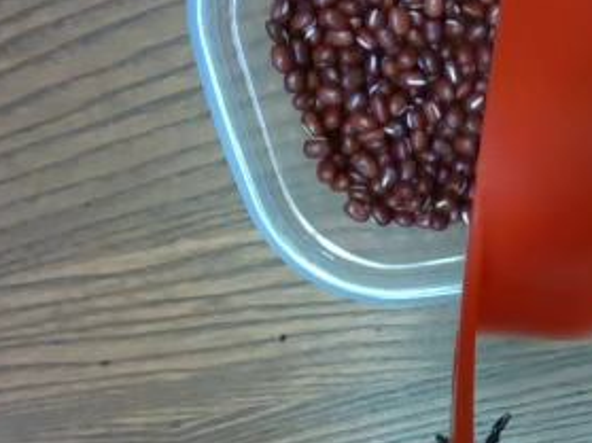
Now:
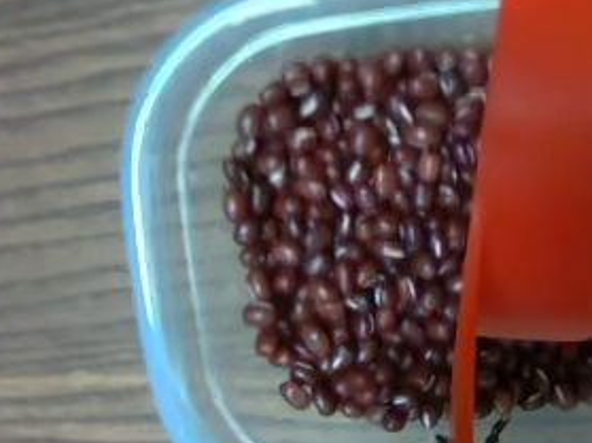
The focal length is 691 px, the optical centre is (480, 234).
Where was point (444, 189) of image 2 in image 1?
[450, 22]
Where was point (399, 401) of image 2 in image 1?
[441, 204]
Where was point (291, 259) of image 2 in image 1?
[334, 99]
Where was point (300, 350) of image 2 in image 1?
[354, 176]
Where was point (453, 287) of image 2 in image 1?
[470, 105]
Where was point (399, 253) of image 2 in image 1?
[421, 81]
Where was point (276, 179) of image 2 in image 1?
[311, 34]
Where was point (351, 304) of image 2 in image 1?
[388, 130]
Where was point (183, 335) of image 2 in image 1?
[261, 162]
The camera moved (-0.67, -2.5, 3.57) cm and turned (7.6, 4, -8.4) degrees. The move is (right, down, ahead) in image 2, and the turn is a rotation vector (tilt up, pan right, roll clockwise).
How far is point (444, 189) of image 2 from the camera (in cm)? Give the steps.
Same point in image 1: (450, 22)
Lens distortion: small
With the camera's turn undone = (450, 22) rotated by (-7.6, -4, 8.4) degrees = (427, 113)
Disparity in y = 113 - 189 = -76 px
Pixels from centre = 113 - 234 = -121 px
Depth = (focal length * move down - pixels from centre * move ahead) / disparity = (691 * (-2.5) - (-121) * 3.57) / (-76) = (-1727.5 - (-431.97)) / (-76) = -1295.53 / (-76) = 17.0 cm
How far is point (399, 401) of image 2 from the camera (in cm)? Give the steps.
Same point in image 1: (441, 204)
Lens distortion: small
With the camera's turn undone = (441, 204) rotated by (-7.6, -4, 8.4) degrees = (390, 287)
Disparity in y = 287 - 401 = -114 px
Pixels from centre = 287 - 234 = 53 px
Depth = (focal length * move down - pixels from centre * move ahead) / disparity = (691 * (-2.5) - 53 * 3.57) / (-114) = (-1727.5 - 189.21) / (-114) = -1916.71 / (-114) = 16.8 cm
